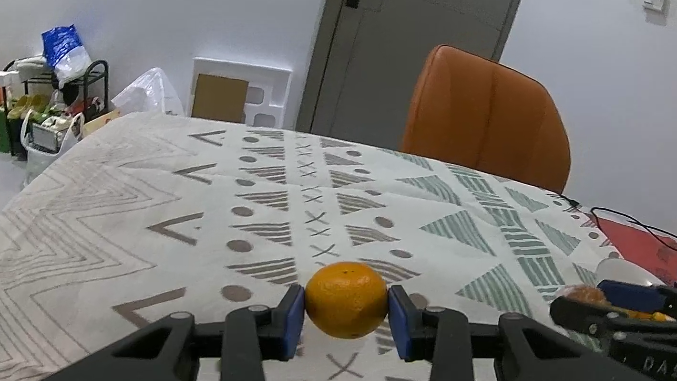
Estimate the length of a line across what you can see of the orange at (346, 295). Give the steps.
Real size ≈ 3.2 cm
Edges: (346, 261), (346, 338)
Size in pixels = 338 - 261 = 77 px
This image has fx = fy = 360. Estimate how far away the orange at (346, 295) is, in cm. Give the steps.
Depth = focal length × real size / size in pixels = 360 × 3.2 / 77 = 15.0 cm
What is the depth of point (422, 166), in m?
0.454
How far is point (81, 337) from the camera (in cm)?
14.5
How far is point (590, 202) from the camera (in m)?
0.966
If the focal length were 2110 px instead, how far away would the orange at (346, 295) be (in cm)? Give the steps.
Depth = focal length × real size / size in pixels = 2110 × 3.2 / 77 = 87.7 cm
